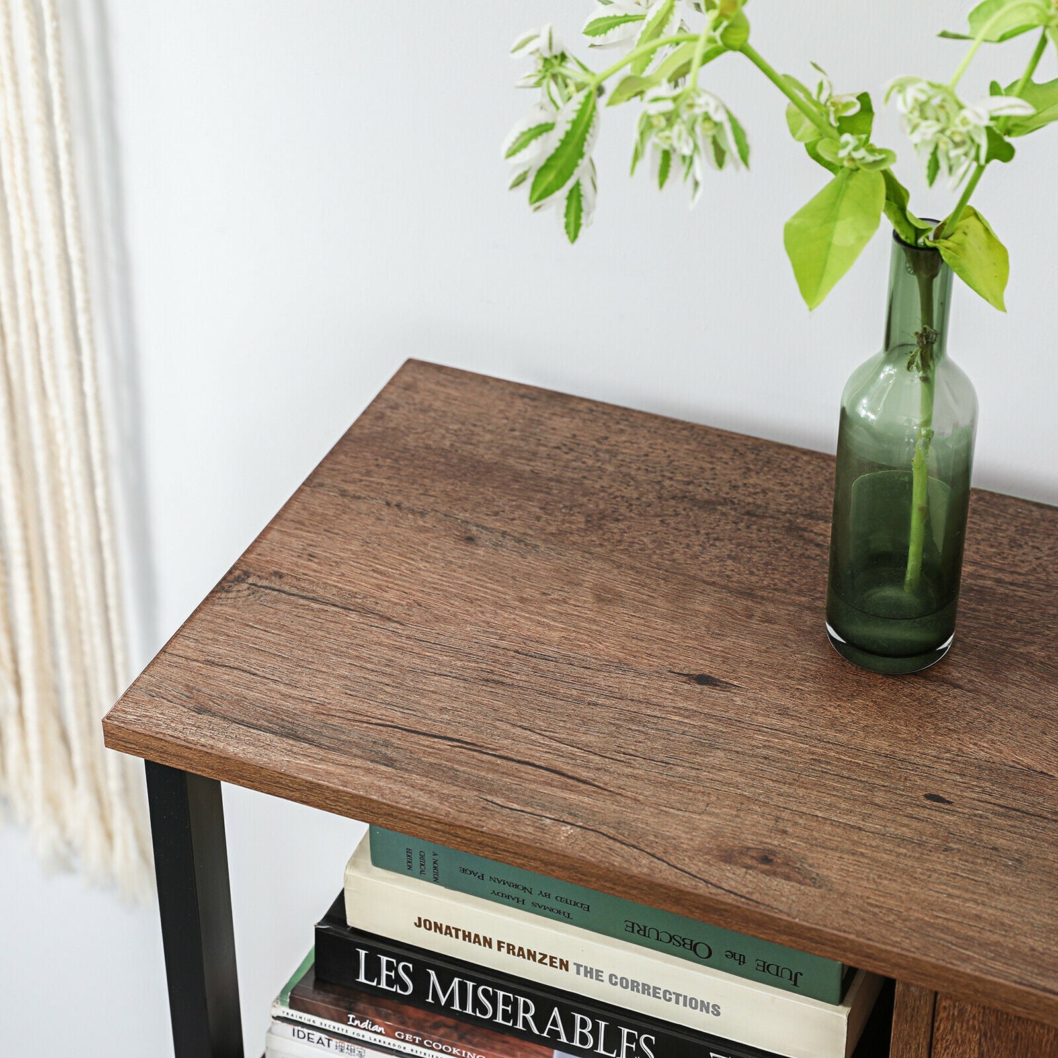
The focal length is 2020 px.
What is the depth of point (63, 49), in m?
1.18
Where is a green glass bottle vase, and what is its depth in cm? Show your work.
Position in the image: (902, 481)
Edges: (887, 671), (922, 248)
Apparent size = √((922 - 887)² + (671 - 248)²) = 424 px
Real size ≈ 19.5 cm
Depth = focal length · real size / apparent size = 2020 · 19.5 / 424 = 92.9 cm
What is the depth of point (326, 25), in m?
1.13
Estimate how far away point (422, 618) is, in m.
1.00
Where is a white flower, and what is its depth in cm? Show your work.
Position in the image: (949, 125)
Edges: (887, 98), (1034, 112)
Apparent size = √((1034 - 887)² + (112 - 98)²) = 148 px
Real size ≈ 5.5 cm
Depth = focal length · real size / apparent size = 2020 · 5.5 / 148 = 75.1 cm
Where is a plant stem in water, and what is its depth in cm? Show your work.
Position in the image: (926, 417)
Edges: (916, 588), (932, 255)
Apparent size = √((932 - 916)² + (588 - 255)²) = 333 px
Real size ≈ 15.1 cm
Depth = focal length · real size / apparent size = 2020 · 15.1 / 333 = 91.6 cm
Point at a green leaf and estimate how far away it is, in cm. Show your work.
Position in the image: (834, 231)
Edges: (801, 295), (869, 170)
Apparent size = √((869 - 801)² + (295 - 170)²) = 142 px
Real size ≈ 5.6 cm
Depth = focal length · real size / apparent size = 2020 · 5.6 / 142 = 79.7 cm
